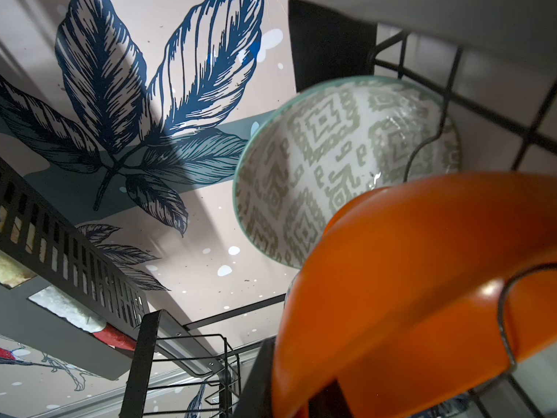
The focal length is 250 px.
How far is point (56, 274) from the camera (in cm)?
23.6
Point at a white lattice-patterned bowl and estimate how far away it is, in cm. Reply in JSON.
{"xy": [330, 148], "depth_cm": 16.4}
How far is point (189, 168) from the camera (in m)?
0.358
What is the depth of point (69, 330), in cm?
25.7
